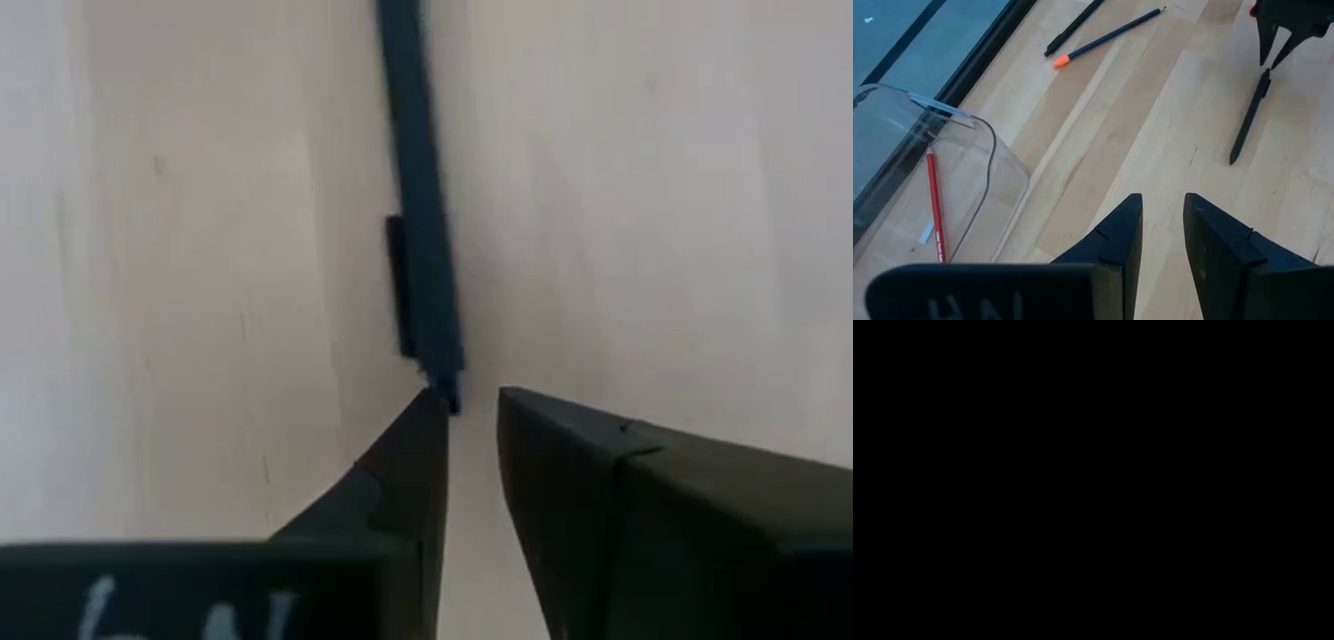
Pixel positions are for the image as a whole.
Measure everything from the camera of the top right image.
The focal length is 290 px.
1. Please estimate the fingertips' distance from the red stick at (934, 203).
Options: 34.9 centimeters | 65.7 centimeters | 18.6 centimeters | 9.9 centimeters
34.9 centimeters
